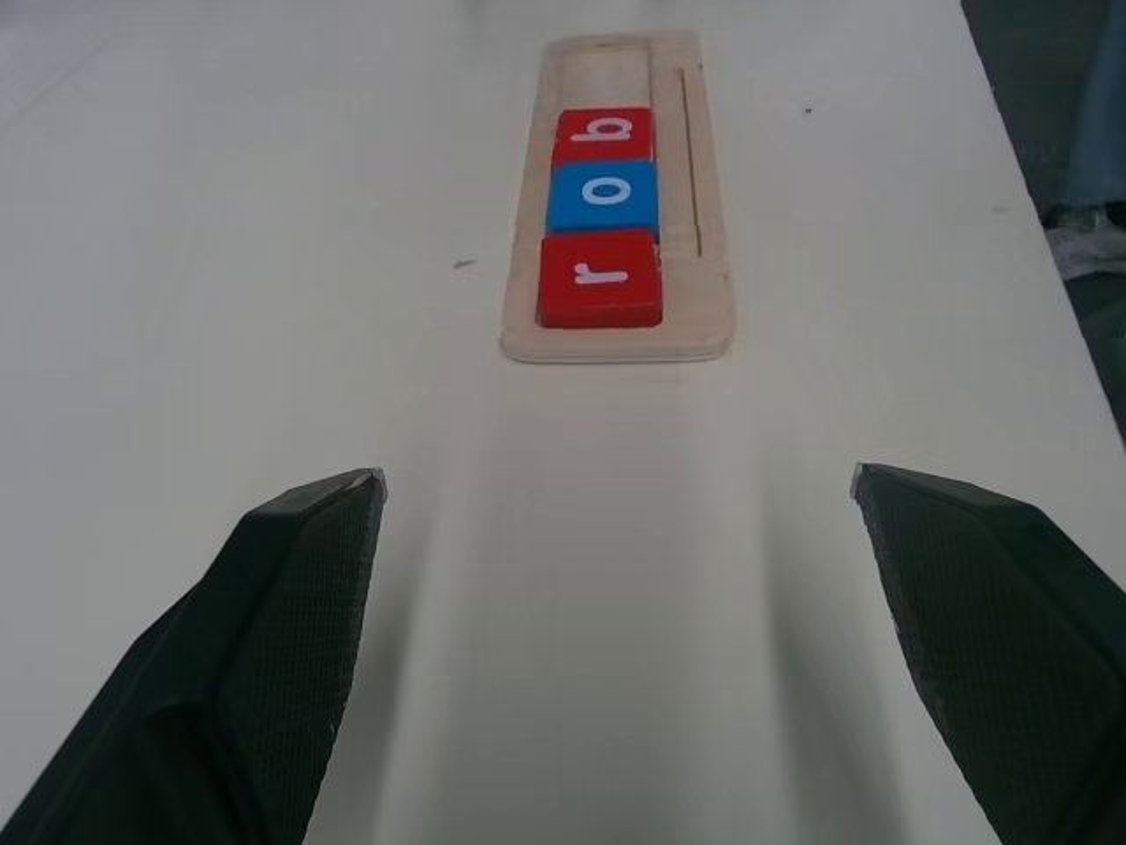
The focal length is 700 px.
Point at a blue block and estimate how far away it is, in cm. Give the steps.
Position in the image: (600, 194)
Edge pixels: (550, 194), (657, 201)
Size in pixels = √((657 - 550)² + (201 - 194)²) = 107 px
Real size ≈ 3.0 cm
Depth = focal length · real size / size in pixels = 700 · 3.0 / 107 = 19.6 cm
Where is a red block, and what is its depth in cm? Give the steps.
Position in the image: (600, 277)
Edge pixels: (541, 280), (659, 277)
Size in pixels = √((659 - 541)² + (280 - 277)²) = 118 px
Real size ≈ 2.9 cm
Depth = focal length · real size / size in pixels = 700 · 2.9 / 118 = 17.2 cm
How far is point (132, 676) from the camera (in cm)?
6.0
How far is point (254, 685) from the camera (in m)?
0.06
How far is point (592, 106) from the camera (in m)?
0.24
